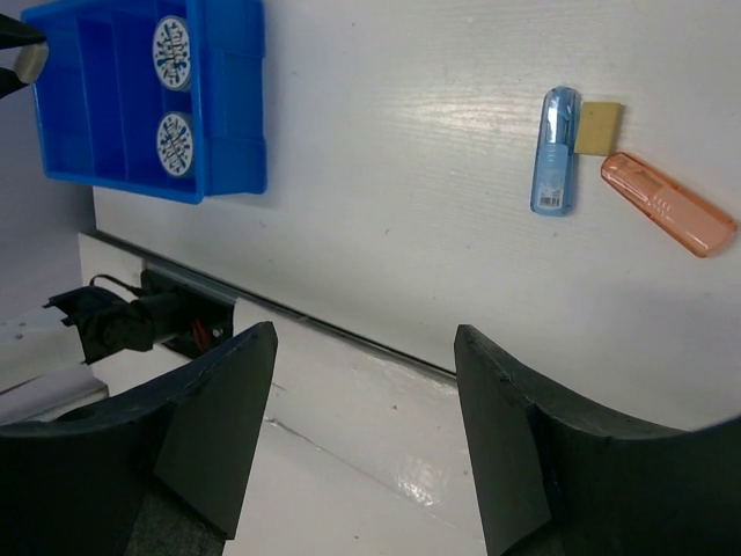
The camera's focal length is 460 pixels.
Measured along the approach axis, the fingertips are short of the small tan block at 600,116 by 7.1 in.
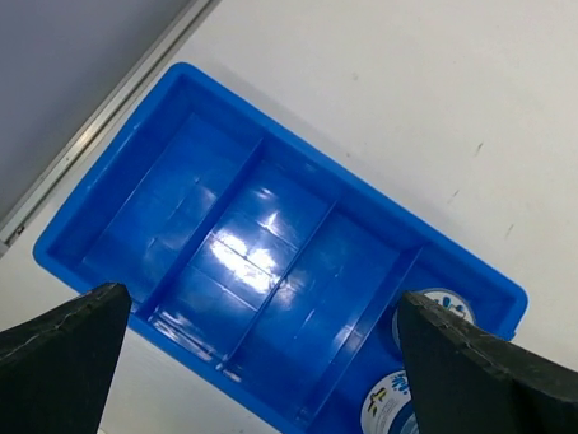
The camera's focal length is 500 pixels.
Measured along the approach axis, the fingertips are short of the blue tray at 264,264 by 7.9 in.
